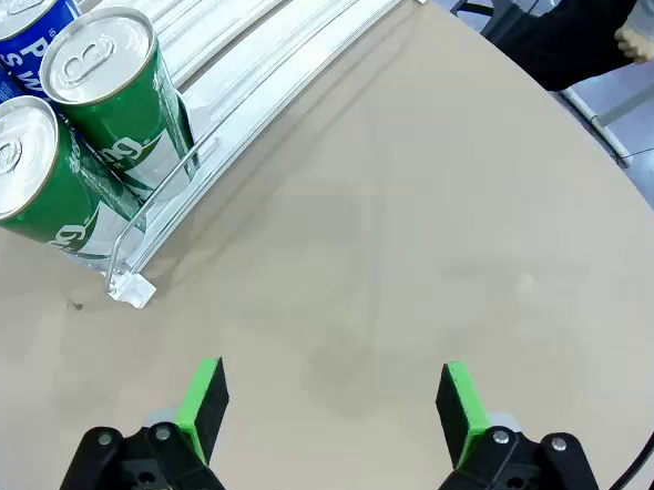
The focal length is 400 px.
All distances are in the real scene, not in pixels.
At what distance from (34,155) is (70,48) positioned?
0.05 meters

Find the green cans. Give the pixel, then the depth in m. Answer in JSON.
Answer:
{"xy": [116, 94], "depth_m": 0.131}

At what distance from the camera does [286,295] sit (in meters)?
0.26

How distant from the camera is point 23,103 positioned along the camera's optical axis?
11.9 cm

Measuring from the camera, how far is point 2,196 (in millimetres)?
115

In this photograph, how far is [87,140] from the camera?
0.514ft

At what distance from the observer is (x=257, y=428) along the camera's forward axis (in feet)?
0.80

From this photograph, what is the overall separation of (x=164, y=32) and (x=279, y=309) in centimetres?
24.5

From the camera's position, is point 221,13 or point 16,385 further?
point 221,13

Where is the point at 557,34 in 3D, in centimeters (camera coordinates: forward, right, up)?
(73.6, 53.9, 49.8)

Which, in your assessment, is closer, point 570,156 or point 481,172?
point 481,172

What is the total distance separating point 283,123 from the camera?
28.4 centimetres

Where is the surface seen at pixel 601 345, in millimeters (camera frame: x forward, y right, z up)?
(296, 251, -89)

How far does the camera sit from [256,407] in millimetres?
247

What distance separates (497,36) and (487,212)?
1.16 metres

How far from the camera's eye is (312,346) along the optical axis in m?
0.26

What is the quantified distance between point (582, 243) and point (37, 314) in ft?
1.48
